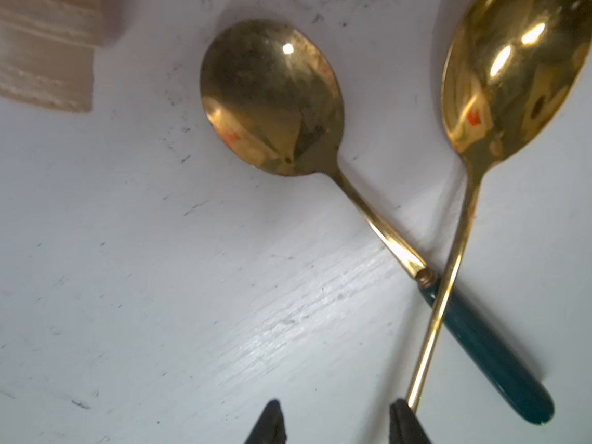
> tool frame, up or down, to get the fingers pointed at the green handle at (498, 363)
Down
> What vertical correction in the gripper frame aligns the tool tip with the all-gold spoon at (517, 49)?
Up by 0.084 m
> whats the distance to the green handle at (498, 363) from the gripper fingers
About 0.080 m
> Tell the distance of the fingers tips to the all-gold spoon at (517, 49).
About 0.109 m
